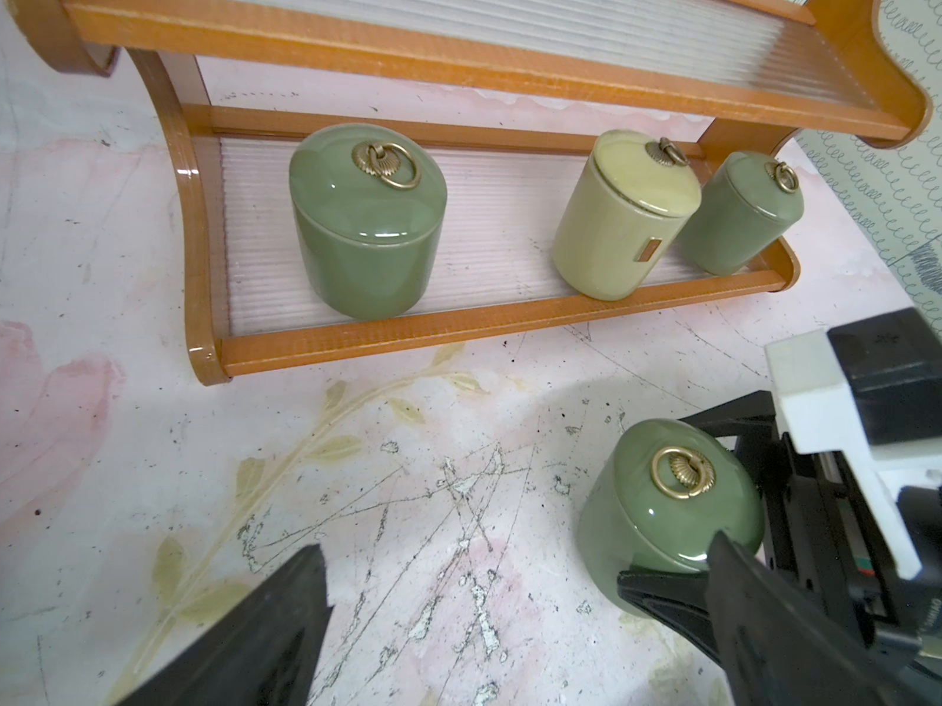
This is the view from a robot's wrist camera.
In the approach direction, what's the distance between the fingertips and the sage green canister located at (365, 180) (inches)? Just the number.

5.2

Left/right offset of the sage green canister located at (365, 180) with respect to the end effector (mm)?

72 to the left

